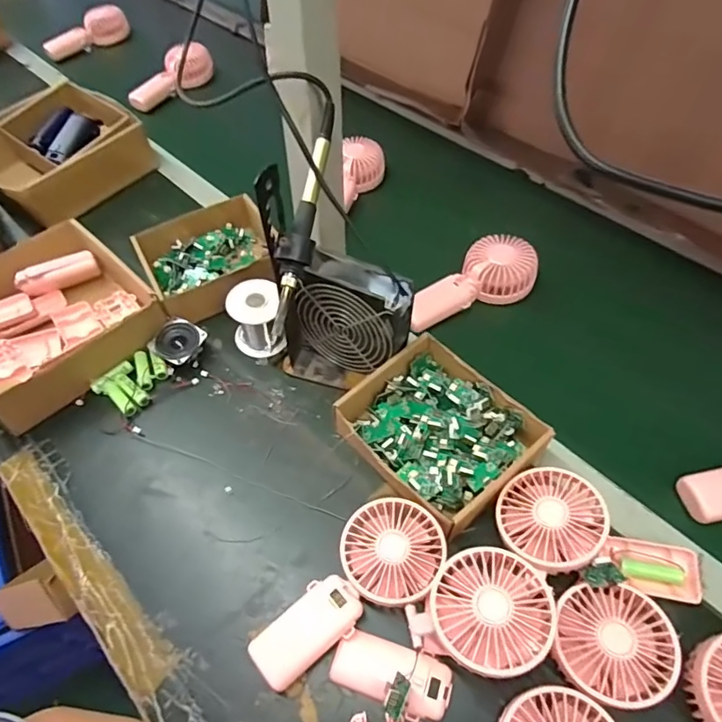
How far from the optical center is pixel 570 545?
0.41 m

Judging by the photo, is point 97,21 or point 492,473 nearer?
point 492,473

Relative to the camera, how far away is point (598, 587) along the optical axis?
39.3 cm

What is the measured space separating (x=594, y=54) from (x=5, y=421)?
2.779ft

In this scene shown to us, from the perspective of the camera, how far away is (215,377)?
0.57m

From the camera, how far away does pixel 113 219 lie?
0.77 metres

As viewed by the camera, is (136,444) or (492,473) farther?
(136,444)

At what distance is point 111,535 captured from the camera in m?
0.46

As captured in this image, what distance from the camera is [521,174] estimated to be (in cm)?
78.3

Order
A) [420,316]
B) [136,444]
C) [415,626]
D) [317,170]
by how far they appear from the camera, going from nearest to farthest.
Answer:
[415,626], [317,170], [136,444], [420,316]

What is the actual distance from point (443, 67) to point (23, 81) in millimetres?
813

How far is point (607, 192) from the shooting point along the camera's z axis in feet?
2.48

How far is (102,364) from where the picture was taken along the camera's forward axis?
0.55m

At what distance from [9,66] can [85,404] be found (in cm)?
84.3

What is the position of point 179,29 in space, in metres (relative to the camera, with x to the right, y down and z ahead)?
(-0.408, -0.728, 1.188)

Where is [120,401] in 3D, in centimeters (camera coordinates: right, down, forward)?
(-26.5, 4.8, 54.0)

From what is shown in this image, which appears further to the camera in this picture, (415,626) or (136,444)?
(136,444)

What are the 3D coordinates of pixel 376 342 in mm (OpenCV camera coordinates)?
(14, -14, 519)

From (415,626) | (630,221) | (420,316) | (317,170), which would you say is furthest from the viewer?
(630,221)

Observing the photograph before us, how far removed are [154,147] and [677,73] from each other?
714mm

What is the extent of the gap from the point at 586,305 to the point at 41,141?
807 mm

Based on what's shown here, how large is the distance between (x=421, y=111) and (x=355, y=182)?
18.1 cm

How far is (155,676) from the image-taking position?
38.6cm
